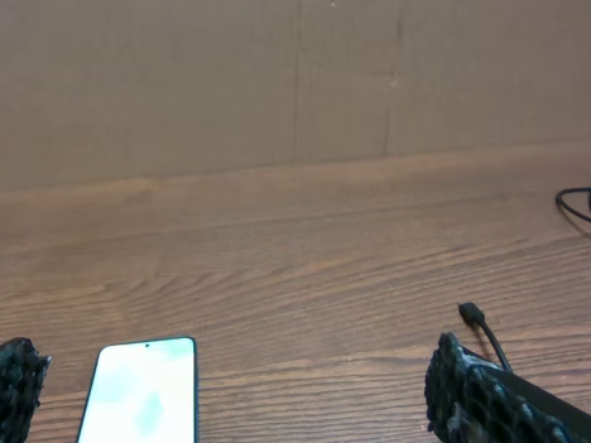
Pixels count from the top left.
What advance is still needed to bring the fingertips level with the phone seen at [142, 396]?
About 12.5 cm.
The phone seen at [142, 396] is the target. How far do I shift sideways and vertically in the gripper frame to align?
Go 6.6 cm to the left and 16.1 cm down.
